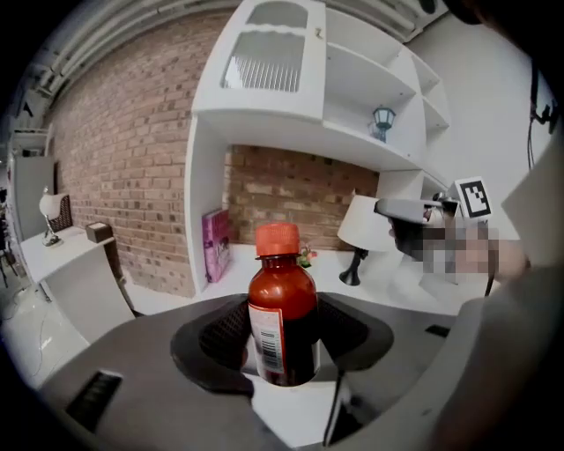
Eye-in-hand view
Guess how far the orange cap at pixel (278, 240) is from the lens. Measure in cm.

7.9 centimeters

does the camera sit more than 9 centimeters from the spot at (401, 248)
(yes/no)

Yes

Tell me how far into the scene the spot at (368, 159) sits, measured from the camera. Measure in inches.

16.3 inches

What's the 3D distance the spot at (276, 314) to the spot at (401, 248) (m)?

0.240 meters

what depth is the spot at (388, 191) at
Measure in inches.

18.8 inches

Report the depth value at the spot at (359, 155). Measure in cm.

39.9 centimeters

